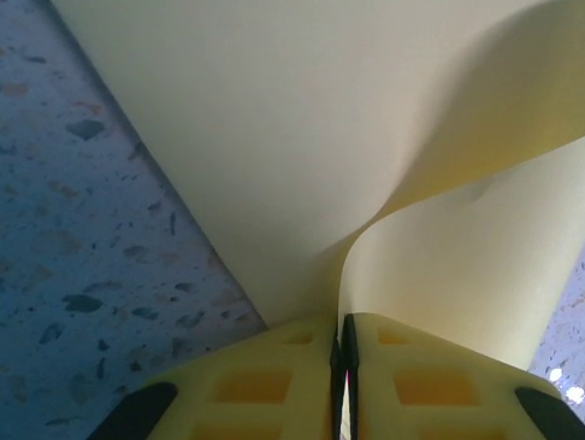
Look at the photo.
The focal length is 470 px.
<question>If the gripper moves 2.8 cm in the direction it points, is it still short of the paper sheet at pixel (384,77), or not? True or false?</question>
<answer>False.</answer>
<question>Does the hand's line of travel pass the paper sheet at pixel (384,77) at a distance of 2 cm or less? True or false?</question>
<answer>False.</answer>
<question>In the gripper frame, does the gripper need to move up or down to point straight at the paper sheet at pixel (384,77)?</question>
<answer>Up.</answer>
